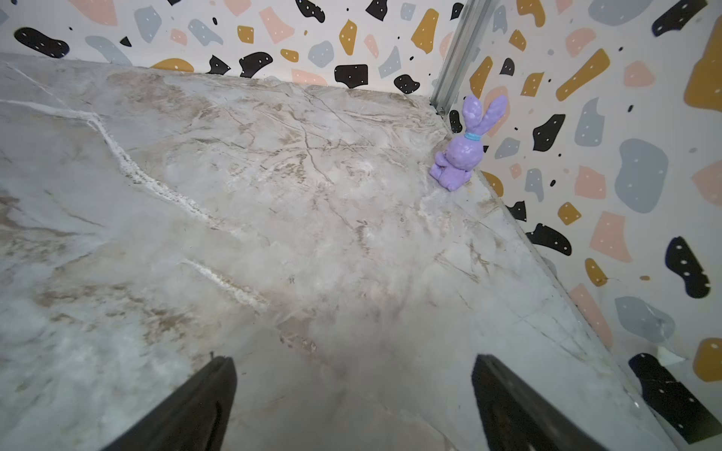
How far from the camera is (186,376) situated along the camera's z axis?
0.456 feet

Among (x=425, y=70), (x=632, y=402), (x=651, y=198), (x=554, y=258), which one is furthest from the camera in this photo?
(x=425, y=70)

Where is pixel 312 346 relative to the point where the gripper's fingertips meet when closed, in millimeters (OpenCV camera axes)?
(-28, 21, 65)

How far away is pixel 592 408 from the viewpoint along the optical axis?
6.62 inches

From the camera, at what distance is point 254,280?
0.179 metres

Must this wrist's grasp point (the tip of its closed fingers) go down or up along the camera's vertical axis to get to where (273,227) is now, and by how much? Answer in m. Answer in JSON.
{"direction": "up", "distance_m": 0.048}

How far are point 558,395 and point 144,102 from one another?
0.450 m

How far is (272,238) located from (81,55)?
369 mm

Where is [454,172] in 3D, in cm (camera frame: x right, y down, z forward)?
(10.3, -5.0, 26.5)

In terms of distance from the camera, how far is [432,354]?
170 mm

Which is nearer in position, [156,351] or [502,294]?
[156,351]

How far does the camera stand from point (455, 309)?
194 millimetres

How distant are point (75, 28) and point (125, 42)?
0.047 m

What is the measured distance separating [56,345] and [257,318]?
0.102 m

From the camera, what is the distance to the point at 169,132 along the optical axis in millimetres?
258

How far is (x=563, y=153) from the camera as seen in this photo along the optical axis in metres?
0.282

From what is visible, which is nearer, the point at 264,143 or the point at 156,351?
the point at 156,351

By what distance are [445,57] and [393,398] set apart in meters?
0.441

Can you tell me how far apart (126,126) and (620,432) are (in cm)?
46.1

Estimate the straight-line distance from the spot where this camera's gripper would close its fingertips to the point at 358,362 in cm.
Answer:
7.1

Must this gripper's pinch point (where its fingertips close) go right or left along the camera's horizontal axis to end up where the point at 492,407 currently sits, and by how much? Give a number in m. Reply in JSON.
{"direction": "right", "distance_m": 0.045}

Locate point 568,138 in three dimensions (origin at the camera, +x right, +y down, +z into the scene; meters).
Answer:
(0.233, -0.088, 0.278)

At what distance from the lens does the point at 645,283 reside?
0.223m

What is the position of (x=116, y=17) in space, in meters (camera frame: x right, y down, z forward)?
(-0.287, -0.231, 0.303)

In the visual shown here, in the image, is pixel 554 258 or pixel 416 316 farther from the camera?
pixel 554 258

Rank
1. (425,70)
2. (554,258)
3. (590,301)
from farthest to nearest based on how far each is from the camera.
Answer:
1. (425,70)
2. (554,258)
3. (590,301)

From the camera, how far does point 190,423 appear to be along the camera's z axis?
0.072 m
